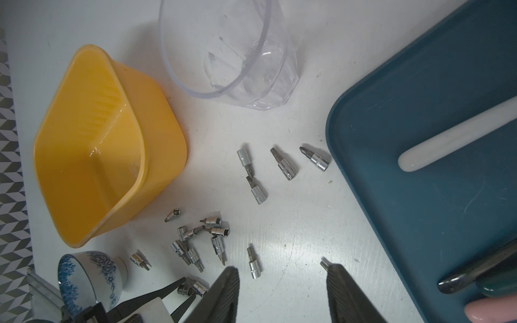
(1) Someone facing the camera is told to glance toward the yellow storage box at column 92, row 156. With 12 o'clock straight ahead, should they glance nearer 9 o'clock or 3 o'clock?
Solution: 3 o'clock.
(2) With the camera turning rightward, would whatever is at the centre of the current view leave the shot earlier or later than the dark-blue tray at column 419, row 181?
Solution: Earlier.
